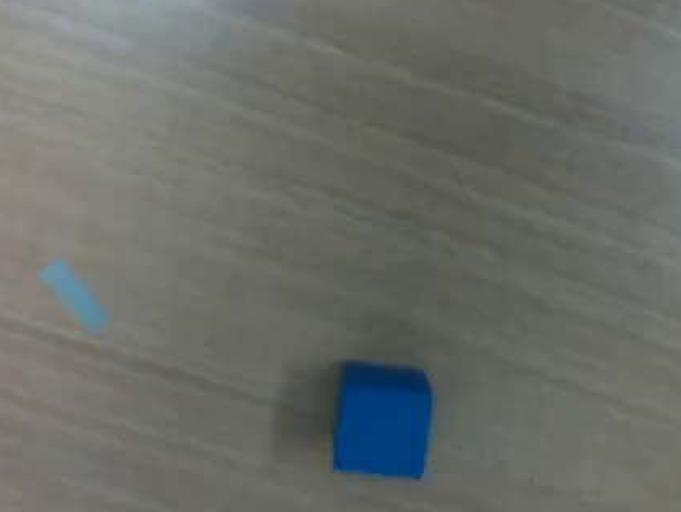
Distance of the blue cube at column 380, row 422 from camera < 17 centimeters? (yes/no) no
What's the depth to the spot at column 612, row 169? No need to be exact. Maybe 29 centimeters.
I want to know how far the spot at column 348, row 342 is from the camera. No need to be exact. About 30 centimeters.
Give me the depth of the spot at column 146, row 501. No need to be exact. Close to 30 centimeters.
